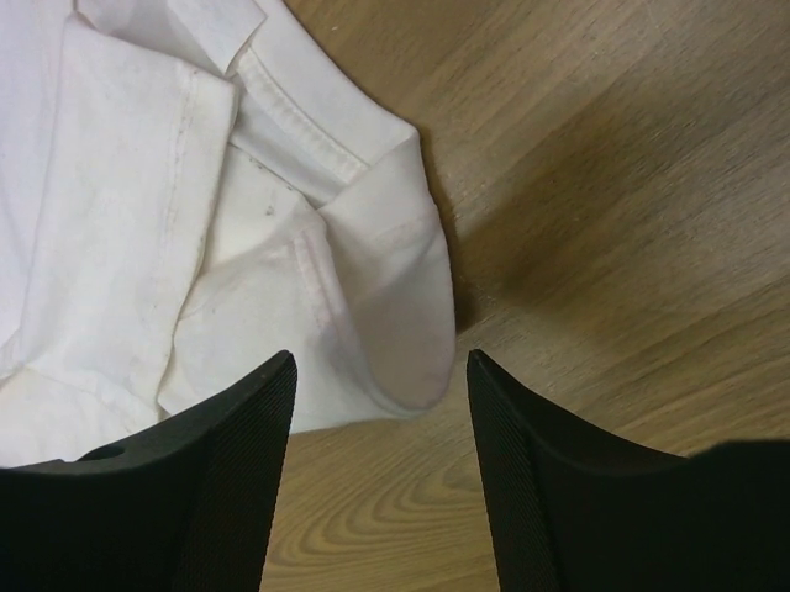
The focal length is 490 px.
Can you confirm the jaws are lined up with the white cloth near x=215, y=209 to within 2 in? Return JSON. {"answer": false}
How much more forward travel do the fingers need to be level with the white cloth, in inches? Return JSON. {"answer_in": 3.0}
